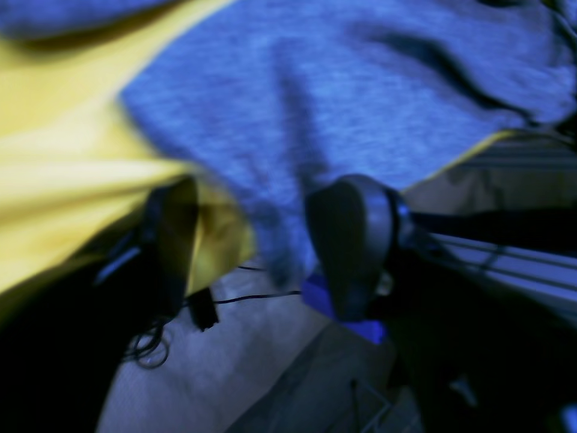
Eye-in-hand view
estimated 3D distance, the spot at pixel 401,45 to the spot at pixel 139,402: 942 mm
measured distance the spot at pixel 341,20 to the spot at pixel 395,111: 55 mm
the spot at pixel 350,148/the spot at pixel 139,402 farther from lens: the spot at pixel 139,402
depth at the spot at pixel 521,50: 240 mm
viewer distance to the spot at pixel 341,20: 147 mm
